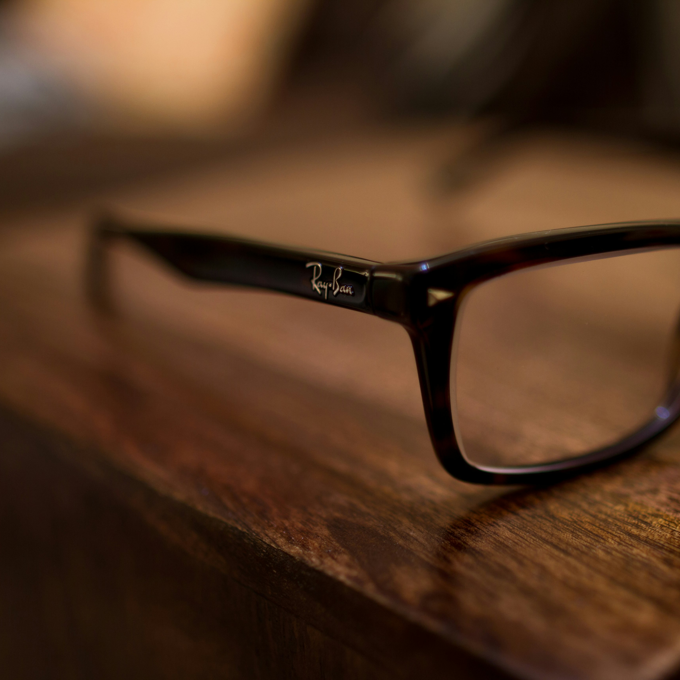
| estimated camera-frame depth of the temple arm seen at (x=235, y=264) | 17.5 cm |
